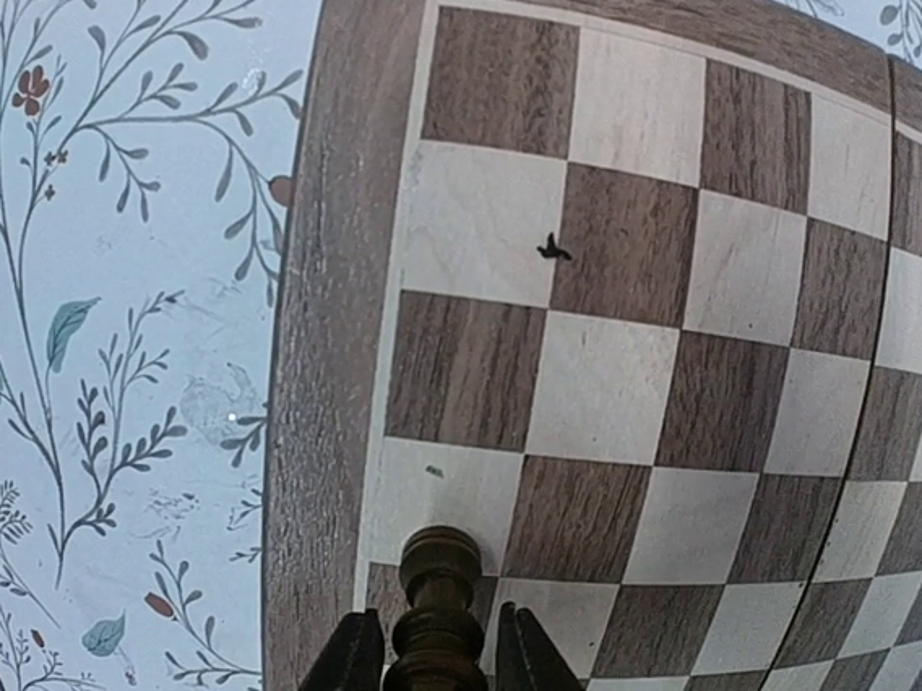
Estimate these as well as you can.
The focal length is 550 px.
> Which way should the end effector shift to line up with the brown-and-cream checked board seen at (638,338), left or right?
Right, no doubt.
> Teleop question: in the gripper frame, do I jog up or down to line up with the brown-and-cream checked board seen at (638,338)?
Move up.
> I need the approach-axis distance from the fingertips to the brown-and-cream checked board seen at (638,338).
Still 0.038 m.
